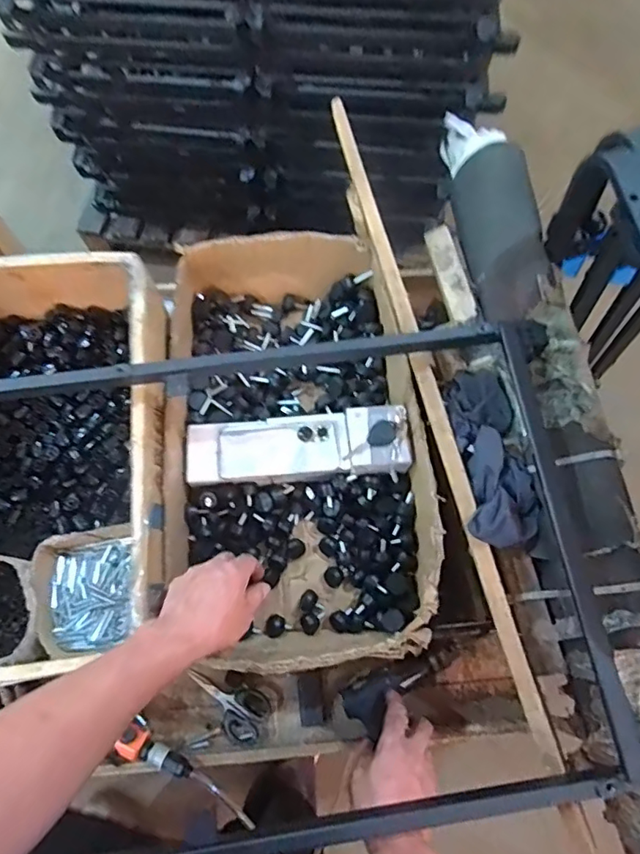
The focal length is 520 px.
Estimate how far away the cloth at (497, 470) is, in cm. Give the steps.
Edges: (476, 370), (510, 548)
Real size ≈ 22.2 cm
Size in pixels = √((510 − 476)² + (548 − 370)²) = 181 px
Depth = focal length × real size / size in pixels = 520 × 22.2 / 181 = 63.8 cm
